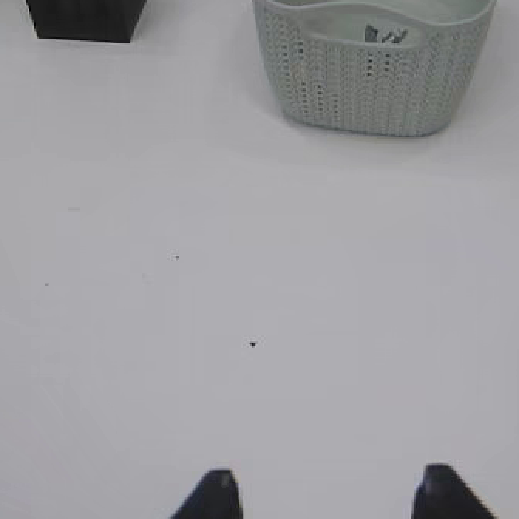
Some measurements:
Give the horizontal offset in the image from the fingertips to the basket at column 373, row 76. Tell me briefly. 0.039 m right to line up with the basket.
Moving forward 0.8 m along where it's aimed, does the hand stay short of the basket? No.
